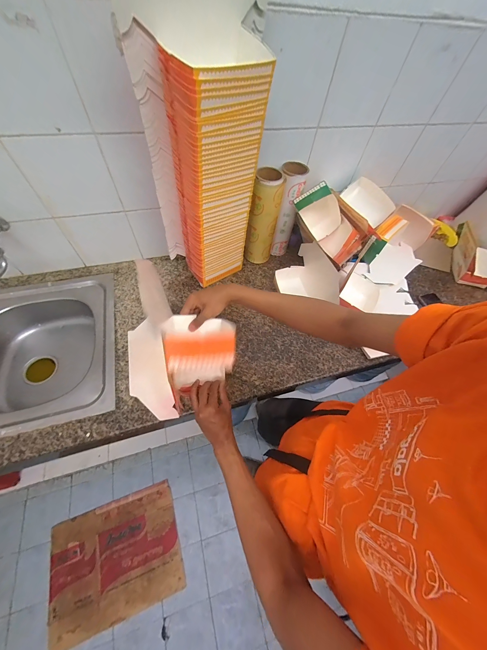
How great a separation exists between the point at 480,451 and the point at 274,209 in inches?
29.40

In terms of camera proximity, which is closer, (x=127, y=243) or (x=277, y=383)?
(x=277, y=383)

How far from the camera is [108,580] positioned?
106.8cm

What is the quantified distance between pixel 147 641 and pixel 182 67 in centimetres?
187.5

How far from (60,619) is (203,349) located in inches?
60.89

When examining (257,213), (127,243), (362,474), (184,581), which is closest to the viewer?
(362,474)

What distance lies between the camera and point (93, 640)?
3.210 feet

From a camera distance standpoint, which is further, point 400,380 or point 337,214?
point 337,214

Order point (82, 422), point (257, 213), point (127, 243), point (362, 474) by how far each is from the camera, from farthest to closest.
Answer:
1. point (127, 243)
2. point (257, 213)
3. point (82, 422)
4. point (362, 474)

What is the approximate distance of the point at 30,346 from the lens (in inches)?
32.63

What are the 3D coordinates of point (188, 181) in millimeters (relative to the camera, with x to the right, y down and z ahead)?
(-130, -338, 548)

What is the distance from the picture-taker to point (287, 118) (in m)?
0.913

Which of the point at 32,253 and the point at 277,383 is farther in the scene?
the point at 32,253

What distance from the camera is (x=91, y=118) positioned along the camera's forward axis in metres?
0.539

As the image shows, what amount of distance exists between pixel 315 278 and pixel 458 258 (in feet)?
2.188

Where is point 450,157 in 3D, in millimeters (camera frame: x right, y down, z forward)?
(962, -779, 1085)

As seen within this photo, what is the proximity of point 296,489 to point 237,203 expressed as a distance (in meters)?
0.690

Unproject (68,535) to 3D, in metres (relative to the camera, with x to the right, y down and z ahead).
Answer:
(-0.853, 1.029, 1.138)

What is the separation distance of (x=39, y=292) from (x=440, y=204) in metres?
1.836

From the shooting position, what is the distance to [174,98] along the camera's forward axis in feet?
1.391

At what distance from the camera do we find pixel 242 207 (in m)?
0.682

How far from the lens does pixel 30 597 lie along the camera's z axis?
102.6cm

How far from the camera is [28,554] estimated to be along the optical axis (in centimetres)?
109.9
